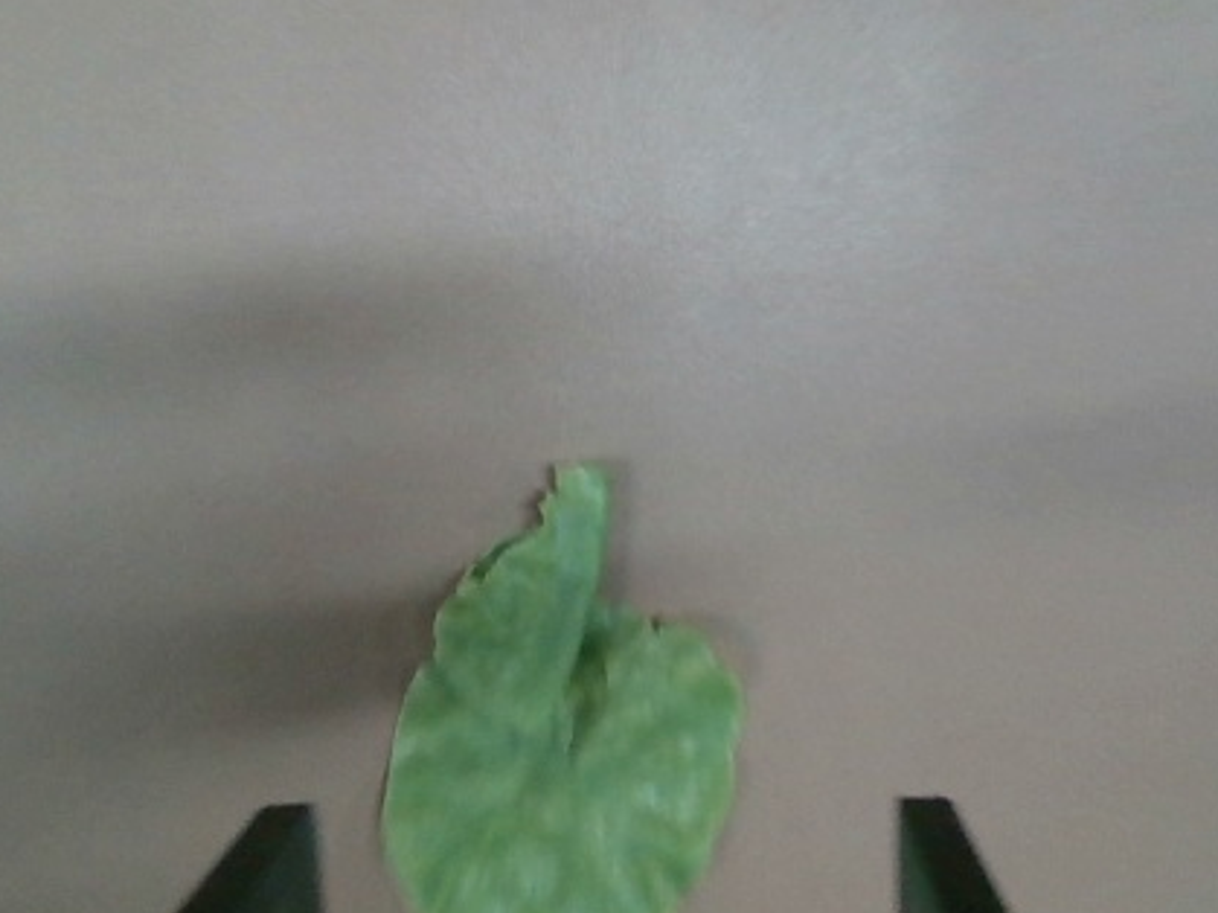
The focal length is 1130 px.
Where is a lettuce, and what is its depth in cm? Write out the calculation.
Location: (571, 725)
Opposite edges: (421, 668), (733, 772)
Span in the image = sqrt((733 - 421)^2 + (772 - 668)^2) = 329 px
Actual span ≈ 9.9 cm
Depth = focal length * actual span / span in the image = 1130 * 9.9 / 329 = 34.0 cm
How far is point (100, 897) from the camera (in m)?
0.326
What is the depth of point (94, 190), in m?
0.299
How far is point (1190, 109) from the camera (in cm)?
33.5
